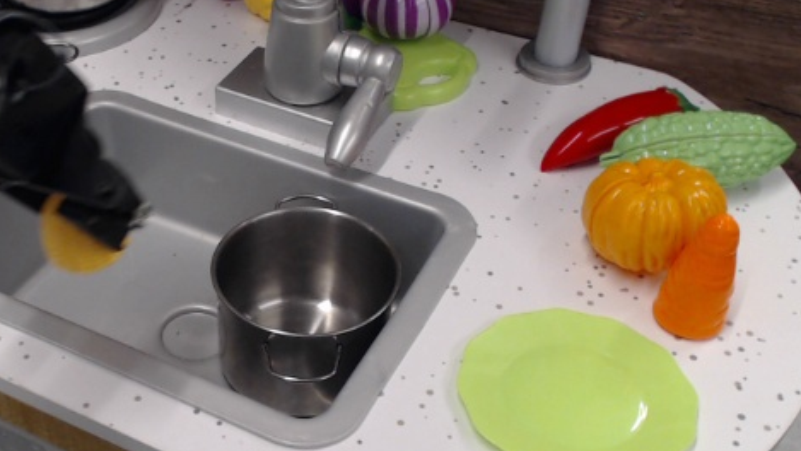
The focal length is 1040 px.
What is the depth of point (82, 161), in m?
0.394
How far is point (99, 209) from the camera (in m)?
0.412
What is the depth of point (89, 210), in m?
0.406
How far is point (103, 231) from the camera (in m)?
0.420
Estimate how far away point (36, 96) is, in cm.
38.3
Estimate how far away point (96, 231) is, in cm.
41.7
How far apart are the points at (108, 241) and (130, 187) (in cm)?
2.5
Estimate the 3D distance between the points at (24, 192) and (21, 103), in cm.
7.9
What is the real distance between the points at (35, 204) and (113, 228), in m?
0.043
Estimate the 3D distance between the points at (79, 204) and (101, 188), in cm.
2.2
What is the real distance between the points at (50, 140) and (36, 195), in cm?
6.4
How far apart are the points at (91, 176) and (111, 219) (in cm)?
3.4
